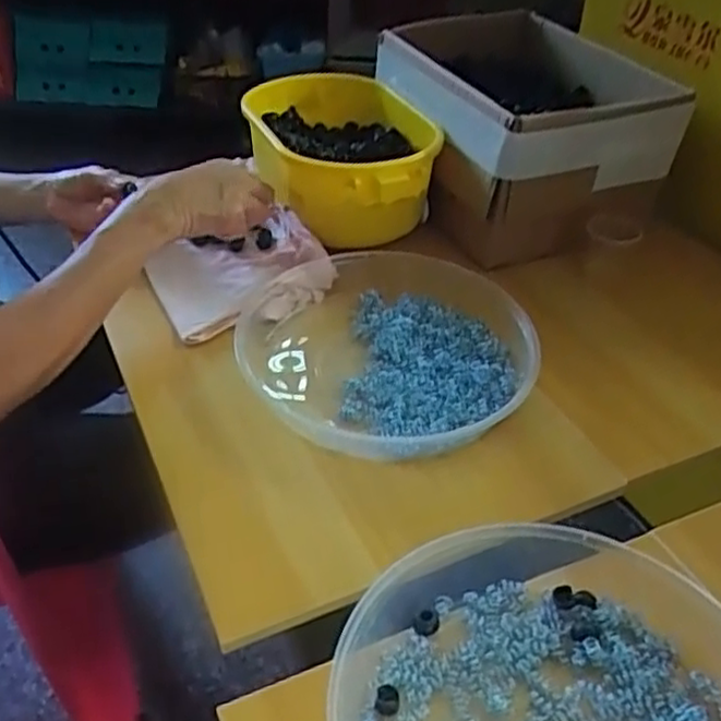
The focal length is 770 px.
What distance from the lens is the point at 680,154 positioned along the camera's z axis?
75.4cm

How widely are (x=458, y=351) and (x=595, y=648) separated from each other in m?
0.254

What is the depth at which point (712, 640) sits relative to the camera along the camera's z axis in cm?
43.2

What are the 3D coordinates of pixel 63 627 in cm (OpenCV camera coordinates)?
(-29.9, 26.9, 76.9)

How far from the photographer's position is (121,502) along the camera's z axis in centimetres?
76.1

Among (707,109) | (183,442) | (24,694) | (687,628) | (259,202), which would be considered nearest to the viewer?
(687,628)

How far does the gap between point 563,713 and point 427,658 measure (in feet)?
0.249

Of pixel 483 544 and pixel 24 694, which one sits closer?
pixel 483 544

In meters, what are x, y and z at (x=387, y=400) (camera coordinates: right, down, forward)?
(0.020, 0.030, 0.587)

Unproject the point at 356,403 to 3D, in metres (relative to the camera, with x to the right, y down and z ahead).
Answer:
(-0.004, 0.032, 0.588)

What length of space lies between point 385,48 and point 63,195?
0.369m

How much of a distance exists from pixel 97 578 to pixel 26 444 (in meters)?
0.155

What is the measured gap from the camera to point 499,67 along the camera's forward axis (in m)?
0.866

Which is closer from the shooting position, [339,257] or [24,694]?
[339,257]

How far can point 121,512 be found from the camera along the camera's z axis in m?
0.757

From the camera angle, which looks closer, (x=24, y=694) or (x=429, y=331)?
(x=429, y=331)

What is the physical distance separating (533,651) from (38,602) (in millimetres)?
498

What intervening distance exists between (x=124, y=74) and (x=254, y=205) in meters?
1.108

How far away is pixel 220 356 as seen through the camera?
0.630 m

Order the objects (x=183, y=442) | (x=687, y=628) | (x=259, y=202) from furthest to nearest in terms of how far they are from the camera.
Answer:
(x=259, y=202) > (x=183, y=442) > (x=687, y=628)

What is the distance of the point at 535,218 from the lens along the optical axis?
0.711m

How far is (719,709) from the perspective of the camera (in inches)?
16.50

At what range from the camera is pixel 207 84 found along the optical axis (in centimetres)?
181.2
